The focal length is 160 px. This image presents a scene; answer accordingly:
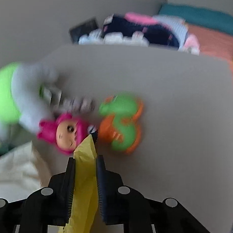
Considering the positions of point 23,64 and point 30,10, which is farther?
point 30,10

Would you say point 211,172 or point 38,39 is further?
point 38,39

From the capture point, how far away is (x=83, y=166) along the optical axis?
113 millimetres

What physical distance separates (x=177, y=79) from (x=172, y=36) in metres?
0.345

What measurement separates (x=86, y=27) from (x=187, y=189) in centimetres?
60.8

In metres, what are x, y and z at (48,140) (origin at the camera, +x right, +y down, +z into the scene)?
(-0.074, 0.027, 0.159)

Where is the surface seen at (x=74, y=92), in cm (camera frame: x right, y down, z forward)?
(-6.9, -4.0, 25.2)

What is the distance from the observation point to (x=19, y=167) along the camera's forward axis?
130mm

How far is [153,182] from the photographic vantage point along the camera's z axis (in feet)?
0.451

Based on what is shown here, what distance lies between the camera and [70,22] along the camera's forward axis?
0.459 m

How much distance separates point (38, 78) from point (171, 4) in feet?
6.781

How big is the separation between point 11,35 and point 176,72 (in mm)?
394

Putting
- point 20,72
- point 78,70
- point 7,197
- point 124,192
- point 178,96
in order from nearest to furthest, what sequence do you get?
point 124,192 → point 7,197 → point 20,72 → point 178,96 → point 78,70

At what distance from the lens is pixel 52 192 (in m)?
0.068

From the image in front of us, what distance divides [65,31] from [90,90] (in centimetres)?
34.5

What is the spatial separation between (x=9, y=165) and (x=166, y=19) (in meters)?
1.138

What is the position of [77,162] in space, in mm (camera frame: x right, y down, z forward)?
(-29, 36, 114)

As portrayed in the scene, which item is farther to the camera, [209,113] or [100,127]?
[209,113]

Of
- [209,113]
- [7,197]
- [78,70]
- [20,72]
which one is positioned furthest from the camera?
[78,70]

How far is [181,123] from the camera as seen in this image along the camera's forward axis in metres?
0.182

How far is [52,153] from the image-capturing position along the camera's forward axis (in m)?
0.171

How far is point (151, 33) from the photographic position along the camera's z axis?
1.617ft

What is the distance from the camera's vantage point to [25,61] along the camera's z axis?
0.358 meters
